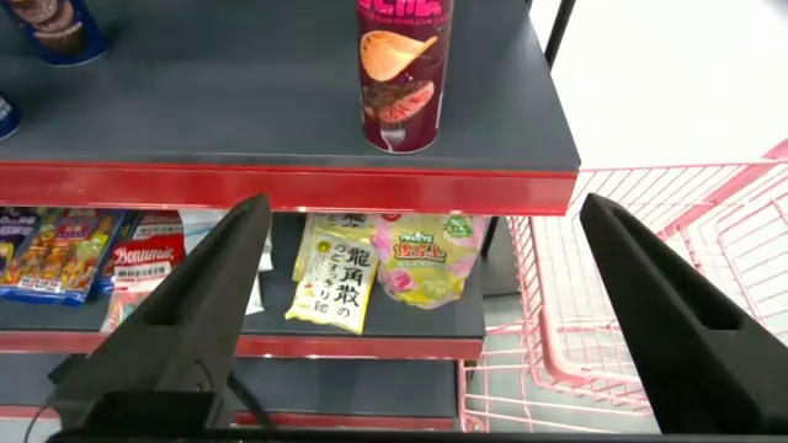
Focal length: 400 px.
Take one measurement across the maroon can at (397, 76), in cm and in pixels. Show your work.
Real size ≈ 5.9 cm
Opposite edges: (360, 76), (443, 76)
Size in pixels = 443 - 360 = 83 px
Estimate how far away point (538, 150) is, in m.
0.330
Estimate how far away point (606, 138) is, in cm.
173.0
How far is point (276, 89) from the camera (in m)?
0.382
